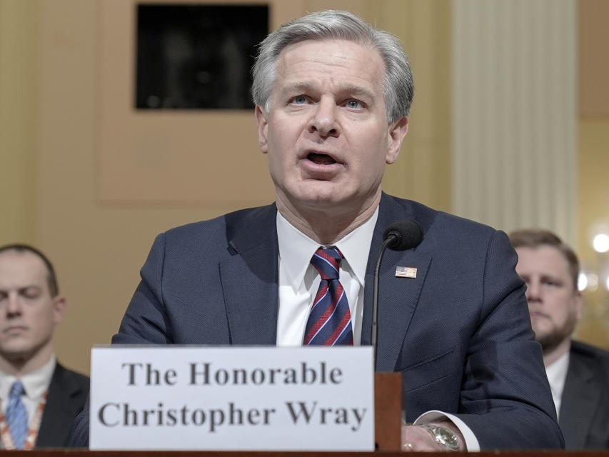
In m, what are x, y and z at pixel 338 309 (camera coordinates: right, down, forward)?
(0.07, 0.18, 2.26)

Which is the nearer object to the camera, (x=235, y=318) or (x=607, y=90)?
(x=235, y=318)

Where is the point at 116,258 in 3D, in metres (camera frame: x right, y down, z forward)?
(-1.18, 0.19, 6.48)

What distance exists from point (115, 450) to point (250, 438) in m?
0.19

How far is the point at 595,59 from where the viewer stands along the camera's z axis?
6.76 meters

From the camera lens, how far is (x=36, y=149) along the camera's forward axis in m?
6.53

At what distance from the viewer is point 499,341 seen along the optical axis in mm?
2213

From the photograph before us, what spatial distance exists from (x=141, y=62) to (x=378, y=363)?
4819 mm

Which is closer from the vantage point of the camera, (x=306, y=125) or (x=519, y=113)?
(x=306, y=125)

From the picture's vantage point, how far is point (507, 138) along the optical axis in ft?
21.4

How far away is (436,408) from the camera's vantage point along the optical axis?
222cm

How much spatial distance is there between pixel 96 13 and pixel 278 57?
4.42 metres

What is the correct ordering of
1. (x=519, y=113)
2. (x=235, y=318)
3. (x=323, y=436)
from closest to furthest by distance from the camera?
(x=323, y=436) < (x=235, y=318) < (x=519, y=113)

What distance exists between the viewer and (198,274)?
238 centimetres

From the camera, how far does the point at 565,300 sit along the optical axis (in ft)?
13.9

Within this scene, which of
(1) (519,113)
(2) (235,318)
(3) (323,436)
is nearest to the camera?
(3) (323,436)

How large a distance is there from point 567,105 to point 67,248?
3271mm

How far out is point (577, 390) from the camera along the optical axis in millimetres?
4045

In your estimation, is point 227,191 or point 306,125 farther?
point 227,191

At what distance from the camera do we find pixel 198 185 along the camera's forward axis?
6543mm

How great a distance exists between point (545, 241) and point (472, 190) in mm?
2174

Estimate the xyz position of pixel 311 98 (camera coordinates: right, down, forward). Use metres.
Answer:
(0.02, -0.30, 2.36)

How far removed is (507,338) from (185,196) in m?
4.49
